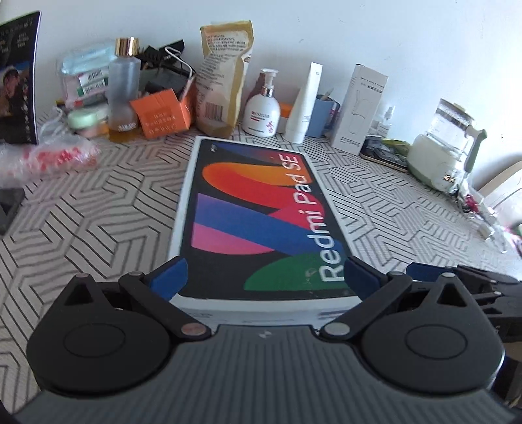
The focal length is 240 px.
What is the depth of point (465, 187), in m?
0.58
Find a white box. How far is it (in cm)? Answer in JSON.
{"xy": [367, 83], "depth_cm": 46.4}
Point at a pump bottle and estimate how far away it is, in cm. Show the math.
Location: (261, 115)
Edges: (249, 99), (279, 105)
Apparent span = √((279 − 249)² + (105 − 99)²) = 31 px
Actual span ≈ 6.4 cm
Depth = focal length × actual span ÷ apparent span = 240 × 6.4 ÷ 31 = 49.5 cm
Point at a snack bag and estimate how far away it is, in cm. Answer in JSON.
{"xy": [227, 43], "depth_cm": 37.6}
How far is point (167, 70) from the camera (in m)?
0.45
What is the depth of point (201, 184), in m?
0.26
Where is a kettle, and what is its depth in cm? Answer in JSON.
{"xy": [441, 156], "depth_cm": 49.5}
